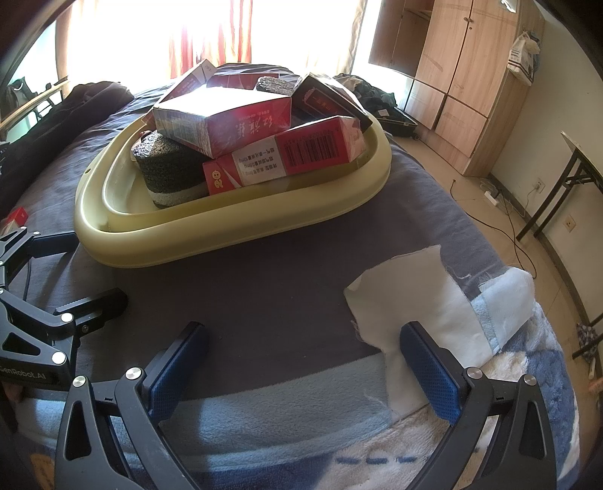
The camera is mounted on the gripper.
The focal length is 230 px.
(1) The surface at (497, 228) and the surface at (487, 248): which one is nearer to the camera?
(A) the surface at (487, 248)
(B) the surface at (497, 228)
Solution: A
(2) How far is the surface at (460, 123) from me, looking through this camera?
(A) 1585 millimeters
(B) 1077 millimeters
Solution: B
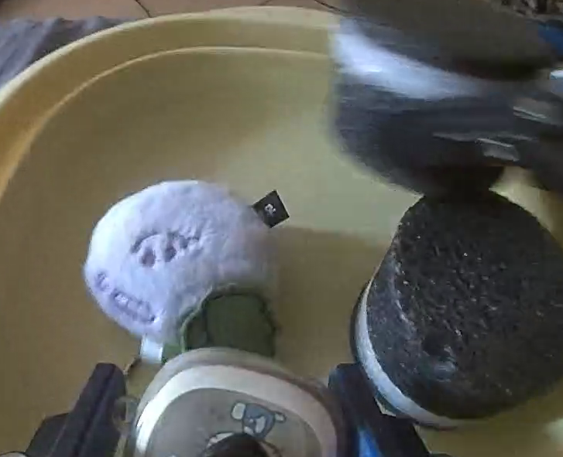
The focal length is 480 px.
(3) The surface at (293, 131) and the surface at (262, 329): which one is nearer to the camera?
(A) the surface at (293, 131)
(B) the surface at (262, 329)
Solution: B
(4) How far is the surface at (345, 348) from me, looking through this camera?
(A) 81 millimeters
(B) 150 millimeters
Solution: B
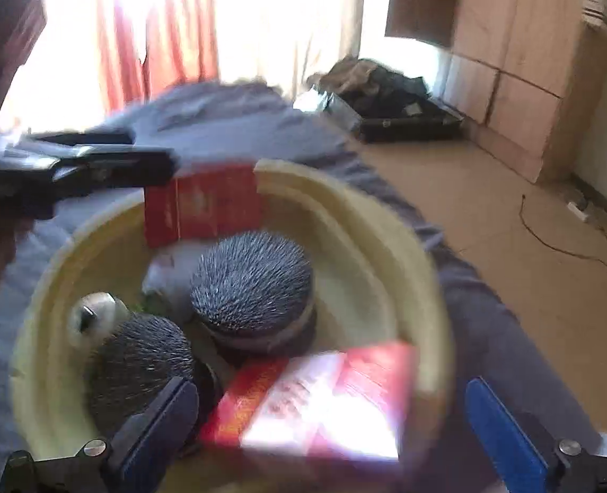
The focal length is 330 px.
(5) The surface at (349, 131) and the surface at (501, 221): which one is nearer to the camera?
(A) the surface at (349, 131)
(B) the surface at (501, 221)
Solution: B
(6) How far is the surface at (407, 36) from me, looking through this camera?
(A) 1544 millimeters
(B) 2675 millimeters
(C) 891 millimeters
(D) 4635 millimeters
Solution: A
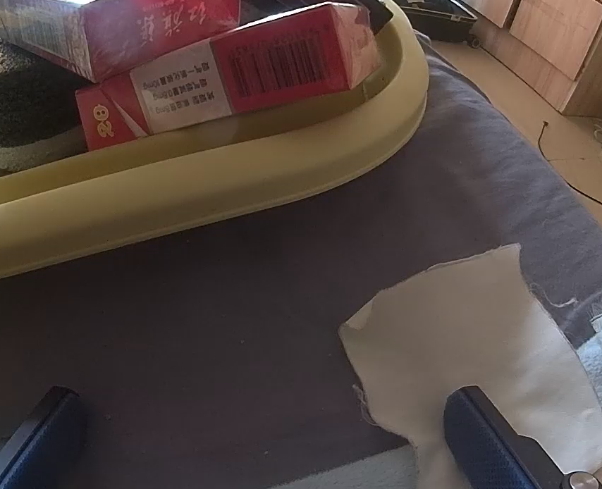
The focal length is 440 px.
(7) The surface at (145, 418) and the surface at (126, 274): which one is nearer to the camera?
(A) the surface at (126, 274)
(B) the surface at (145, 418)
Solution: B
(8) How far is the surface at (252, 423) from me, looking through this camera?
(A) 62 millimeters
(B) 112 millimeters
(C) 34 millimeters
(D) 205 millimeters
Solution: B
